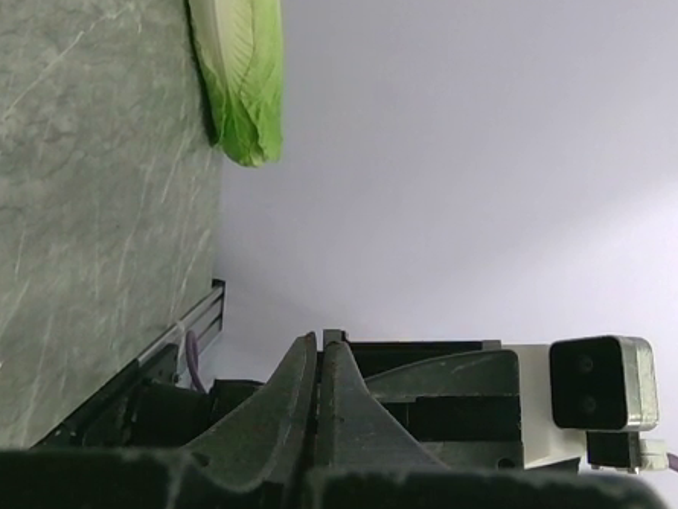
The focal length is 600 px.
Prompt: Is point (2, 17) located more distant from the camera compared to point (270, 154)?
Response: no

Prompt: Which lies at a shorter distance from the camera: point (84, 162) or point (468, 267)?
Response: point (84, 162)

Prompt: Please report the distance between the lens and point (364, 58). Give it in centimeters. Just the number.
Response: 71.9

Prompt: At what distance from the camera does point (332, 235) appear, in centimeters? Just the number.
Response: 77.4

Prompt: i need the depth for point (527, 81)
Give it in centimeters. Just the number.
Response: 70.2

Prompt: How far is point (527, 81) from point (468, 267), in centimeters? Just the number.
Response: 23.4

